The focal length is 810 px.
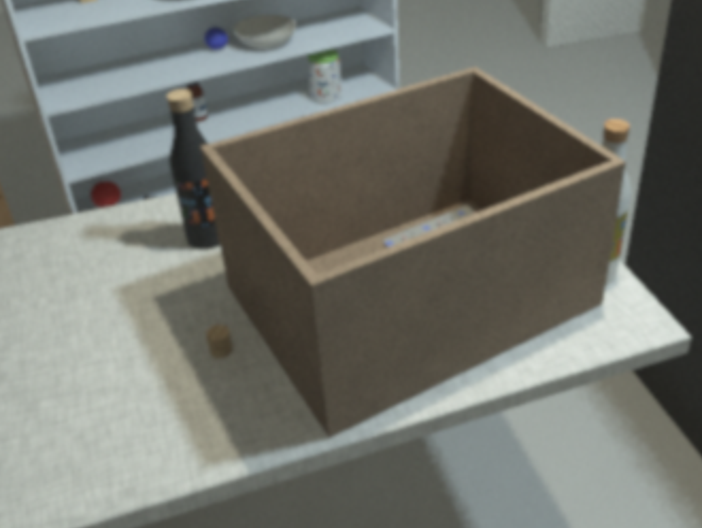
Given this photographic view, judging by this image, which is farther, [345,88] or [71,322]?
[345,88]

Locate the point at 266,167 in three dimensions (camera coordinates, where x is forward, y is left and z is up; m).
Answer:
(1.022, 0.104, 0.122)

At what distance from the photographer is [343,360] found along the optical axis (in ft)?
2.77

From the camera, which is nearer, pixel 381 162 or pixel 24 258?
pixel 381 162

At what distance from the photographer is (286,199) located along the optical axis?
3.490 feet

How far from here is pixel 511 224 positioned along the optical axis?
0.86 meters

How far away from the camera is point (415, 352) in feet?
2.94

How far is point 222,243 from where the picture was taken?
105.1cm

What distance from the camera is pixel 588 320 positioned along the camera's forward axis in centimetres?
101.4

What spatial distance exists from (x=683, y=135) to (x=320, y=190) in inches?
29.37

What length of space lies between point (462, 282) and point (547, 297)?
152mm

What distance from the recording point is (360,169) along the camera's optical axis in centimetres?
109.6

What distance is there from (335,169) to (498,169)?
0.24 meters

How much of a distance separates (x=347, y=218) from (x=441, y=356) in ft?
0.96

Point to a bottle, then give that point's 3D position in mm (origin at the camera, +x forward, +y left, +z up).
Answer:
[190, 173], at (1098, 213, 122)

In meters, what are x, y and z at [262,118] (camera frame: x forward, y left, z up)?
(2.112, 0.228, 0.380)

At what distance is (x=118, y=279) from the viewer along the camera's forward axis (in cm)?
114.0

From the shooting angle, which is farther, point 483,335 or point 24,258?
point 24,258
